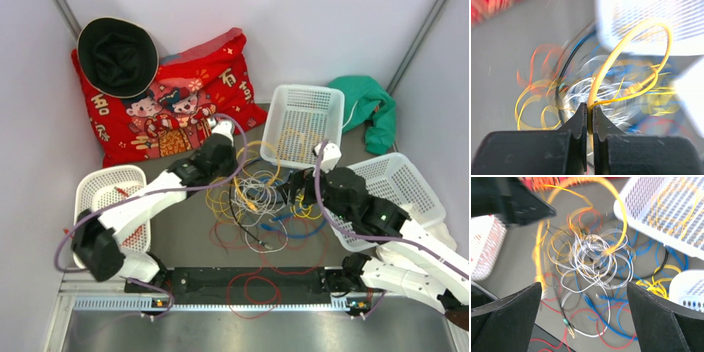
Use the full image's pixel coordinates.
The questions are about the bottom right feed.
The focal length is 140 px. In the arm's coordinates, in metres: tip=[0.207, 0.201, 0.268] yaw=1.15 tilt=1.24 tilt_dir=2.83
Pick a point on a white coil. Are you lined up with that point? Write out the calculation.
White coil: at (595, 257)
Where the gripper would land if it went straight down: (612, 304)
Gap right in the image ≈ -0.044 m
Gap up in the image ≈ 0.136 m
Image right, in the arm's axes = (cos(yaw), sin(yaw)) = (cos(1.15), sin(1.15)) = (0.408, 0.913)
Image up, in the arm's axes = (-sin(yaw), cos(yaw)) = (-0.913, 0.408)
Move = gap right × image right + gap up × image up = -0.044 × (0.408, 0.913) + 0.136 × (-0.913, 0.408) = (-0.142, 0.015) m
Target = tip + move = (0.207, 0.201) + (-0.142, 0.015) = (0.065, 0.216) m
Distance to move = √((-0.142)² + 0.015²) = 0.143 m
Lined up (within 0.02 m)? 0.143 ≥ 0.02, so no
